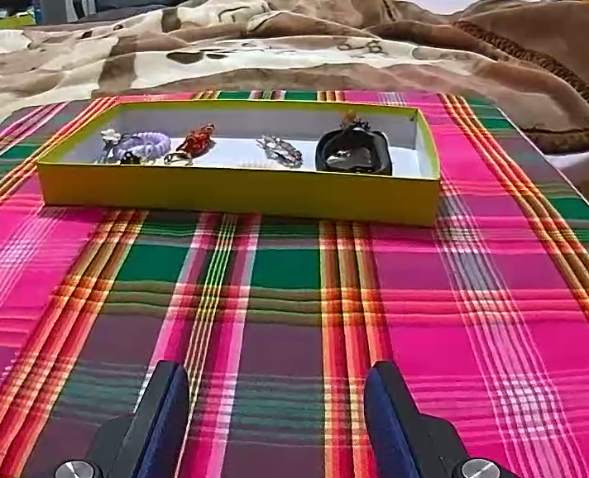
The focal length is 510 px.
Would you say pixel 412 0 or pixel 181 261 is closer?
pixel 181 261

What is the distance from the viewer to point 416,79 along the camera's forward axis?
2.743ft

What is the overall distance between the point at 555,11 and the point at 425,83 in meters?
0.391

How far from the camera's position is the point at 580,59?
32.01 inches

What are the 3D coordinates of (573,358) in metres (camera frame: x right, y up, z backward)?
(0.134, -0.056, -0.213)

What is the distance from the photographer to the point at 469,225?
31.6cm

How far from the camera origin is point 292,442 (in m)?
0.181

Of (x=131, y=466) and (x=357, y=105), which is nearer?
(x=131, y=466)

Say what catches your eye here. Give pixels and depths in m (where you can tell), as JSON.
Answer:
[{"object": "shallow yellow tray", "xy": [236, 190], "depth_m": 0.320}, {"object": "purple bead bracelet", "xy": [141, 143]}, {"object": "small red-orange ornament", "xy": [198, 139], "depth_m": 0.414}]

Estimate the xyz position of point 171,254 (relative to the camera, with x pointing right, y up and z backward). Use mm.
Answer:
(-71, -9, -290)

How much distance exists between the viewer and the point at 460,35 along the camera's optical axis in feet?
3.447

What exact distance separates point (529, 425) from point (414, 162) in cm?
26.1

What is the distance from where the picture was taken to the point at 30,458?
0.165 metres

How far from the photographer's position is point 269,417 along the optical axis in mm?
191

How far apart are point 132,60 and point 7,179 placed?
64.0cm

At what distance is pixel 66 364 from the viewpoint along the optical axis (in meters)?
0.212

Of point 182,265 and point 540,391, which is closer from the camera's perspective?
point 540,391

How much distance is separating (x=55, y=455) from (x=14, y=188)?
0.281m
